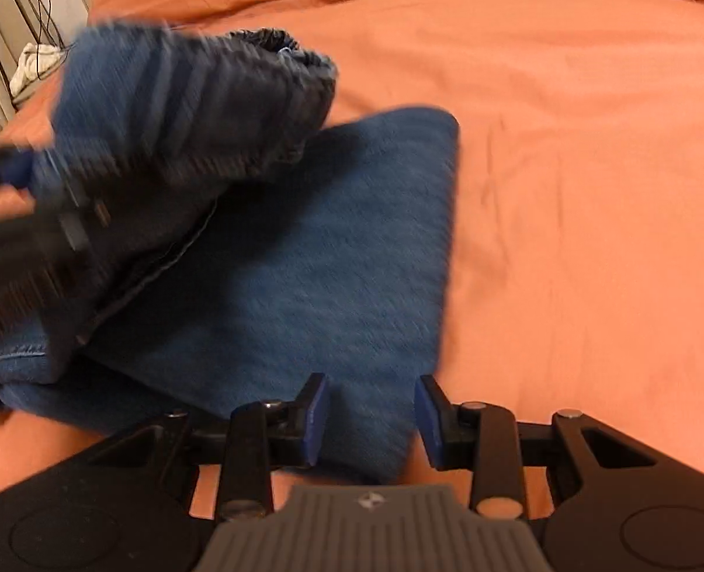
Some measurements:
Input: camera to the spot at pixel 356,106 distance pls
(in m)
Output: ~0.321 m
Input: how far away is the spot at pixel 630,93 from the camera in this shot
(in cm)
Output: ~25.6 cm
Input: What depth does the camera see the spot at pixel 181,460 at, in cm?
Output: ~7.4 cm
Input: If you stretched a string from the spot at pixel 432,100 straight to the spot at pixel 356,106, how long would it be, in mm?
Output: ~60 mm
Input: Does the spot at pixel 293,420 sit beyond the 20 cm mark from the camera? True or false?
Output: false
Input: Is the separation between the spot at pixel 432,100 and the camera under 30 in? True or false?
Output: true
